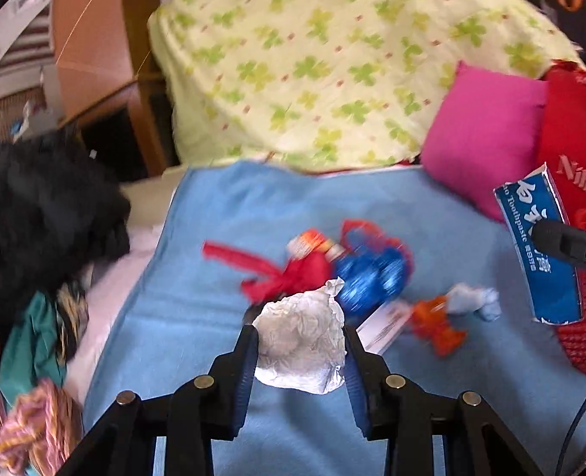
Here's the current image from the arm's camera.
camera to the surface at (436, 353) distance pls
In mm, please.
Roughly 240 mm.
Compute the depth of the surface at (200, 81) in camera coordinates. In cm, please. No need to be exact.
Roughly 75 cm from the viewpoint.
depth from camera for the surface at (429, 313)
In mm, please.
255 mm or so.
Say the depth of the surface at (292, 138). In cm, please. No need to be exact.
I'd estimate 80 cm.
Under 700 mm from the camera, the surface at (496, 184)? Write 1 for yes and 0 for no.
1
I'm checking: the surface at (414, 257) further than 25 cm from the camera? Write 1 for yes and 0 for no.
1
